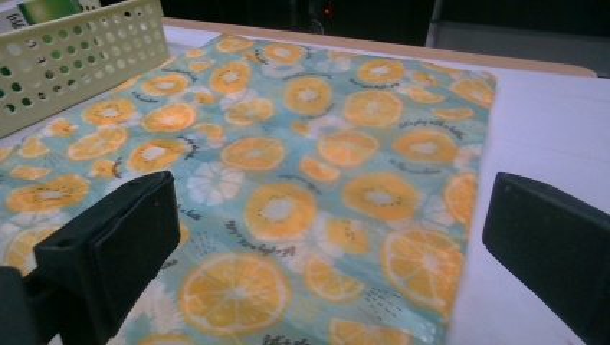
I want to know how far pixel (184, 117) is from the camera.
Roughly 0.294 metres

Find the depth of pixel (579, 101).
Roughly 0.282 metres

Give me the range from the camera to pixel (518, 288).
Roughly 0.153 metres

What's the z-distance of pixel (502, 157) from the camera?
Roughly 0.227 metres

